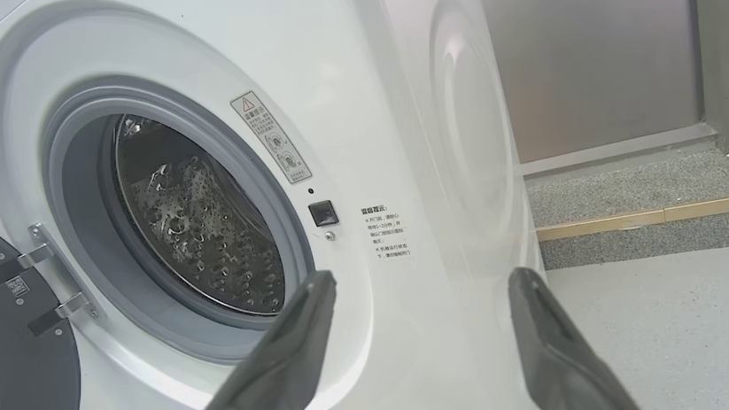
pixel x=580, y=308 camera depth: 83 cm
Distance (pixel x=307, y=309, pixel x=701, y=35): 124 cm
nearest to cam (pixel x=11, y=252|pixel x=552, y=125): pixel x=11, y=252
